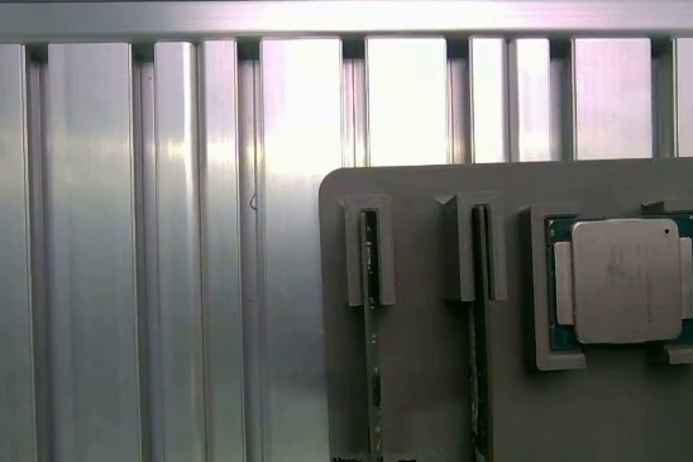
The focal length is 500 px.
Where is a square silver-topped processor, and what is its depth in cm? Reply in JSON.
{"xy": [627, 291], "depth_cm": 17.0}
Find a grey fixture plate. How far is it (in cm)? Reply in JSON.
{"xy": [625, 446], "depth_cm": 18.4}
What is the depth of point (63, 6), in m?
0.185
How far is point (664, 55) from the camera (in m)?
0.193
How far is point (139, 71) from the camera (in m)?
0.189
